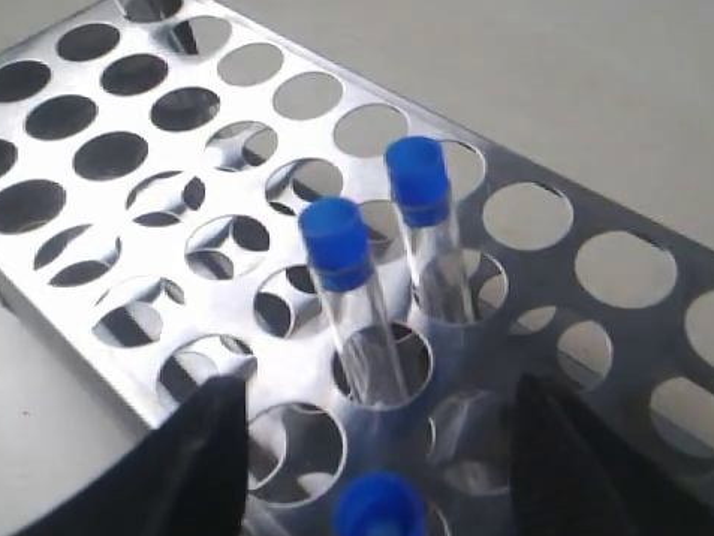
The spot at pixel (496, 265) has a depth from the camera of seventeen centimetres.
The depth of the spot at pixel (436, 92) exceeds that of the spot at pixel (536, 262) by eighteen centimetres.
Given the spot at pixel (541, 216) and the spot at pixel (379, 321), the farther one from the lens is the spot at pixel (541, 216).
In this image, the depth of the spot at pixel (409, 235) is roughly sixteen centimetres.
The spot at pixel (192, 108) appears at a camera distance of twenty-three centimetres.
